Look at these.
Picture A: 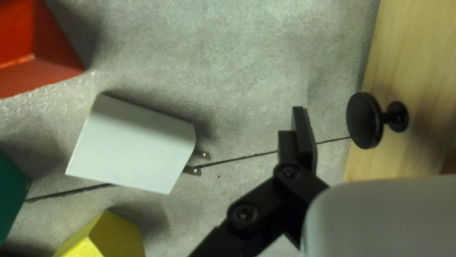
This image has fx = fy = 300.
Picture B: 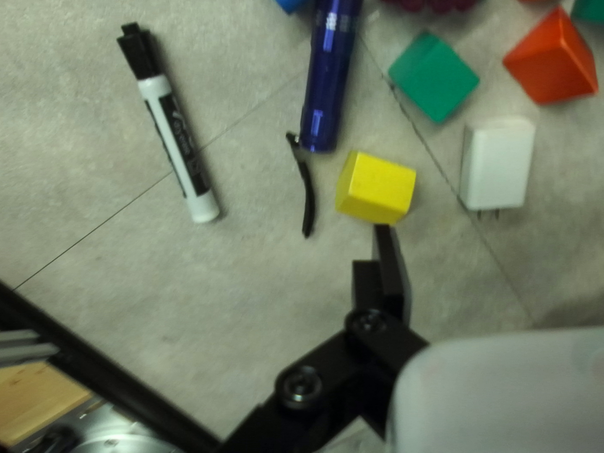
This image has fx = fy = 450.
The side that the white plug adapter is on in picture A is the left.
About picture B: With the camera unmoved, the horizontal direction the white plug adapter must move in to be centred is left.
